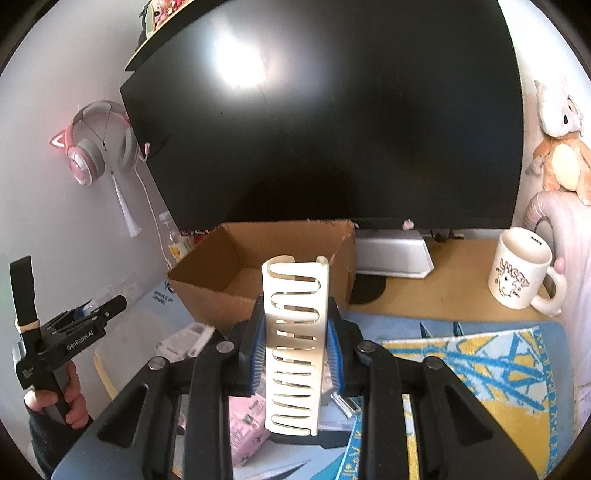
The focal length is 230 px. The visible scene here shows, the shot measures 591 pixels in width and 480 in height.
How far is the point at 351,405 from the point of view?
0.174 m

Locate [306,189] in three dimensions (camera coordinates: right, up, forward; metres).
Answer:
(0.017, 0.075, 0.301)

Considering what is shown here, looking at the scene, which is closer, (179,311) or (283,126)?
(283,126)

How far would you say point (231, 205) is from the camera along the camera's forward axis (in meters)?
0.362

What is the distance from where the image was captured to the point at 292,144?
0.875 ft

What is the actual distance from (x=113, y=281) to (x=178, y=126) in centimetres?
37.6

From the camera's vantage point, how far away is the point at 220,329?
287 millimetres

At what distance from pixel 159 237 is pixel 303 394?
0.522 metres

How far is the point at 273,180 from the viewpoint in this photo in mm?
308

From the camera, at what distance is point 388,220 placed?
0.941 feet

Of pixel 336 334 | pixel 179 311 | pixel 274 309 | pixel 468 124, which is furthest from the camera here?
pixel 179 311

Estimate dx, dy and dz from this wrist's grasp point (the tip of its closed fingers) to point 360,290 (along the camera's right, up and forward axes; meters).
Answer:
(0.099, -0.031, 0.200)

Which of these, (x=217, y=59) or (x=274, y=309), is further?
(x=217, y=59)

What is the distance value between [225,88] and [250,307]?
0.888ft

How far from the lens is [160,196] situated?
1.472 feet

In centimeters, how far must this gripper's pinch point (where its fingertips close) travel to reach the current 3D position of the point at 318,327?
3.1

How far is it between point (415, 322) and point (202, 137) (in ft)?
1.298

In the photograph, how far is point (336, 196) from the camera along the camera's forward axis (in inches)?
11.51

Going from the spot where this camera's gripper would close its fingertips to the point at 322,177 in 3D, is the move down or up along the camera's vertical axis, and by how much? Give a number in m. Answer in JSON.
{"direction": "up", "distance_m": 0.124}

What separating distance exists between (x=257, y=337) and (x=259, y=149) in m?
0.262

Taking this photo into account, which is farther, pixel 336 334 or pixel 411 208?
pixel 411 208

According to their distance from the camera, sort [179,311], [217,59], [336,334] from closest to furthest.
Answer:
[336,334]
[217,59]
[179,311]

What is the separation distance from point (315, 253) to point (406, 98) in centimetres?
24.7

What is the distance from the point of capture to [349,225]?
0.293 meters

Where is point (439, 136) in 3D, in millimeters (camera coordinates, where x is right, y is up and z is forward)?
(163, 123, 196)

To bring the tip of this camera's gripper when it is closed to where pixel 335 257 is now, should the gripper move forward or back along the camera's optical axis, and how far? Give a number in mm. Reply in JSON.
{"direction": "forward", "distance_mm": 100}

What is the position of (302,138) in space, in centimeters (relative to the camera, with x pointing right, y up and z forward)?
(1.0, 13.1, 25.7)
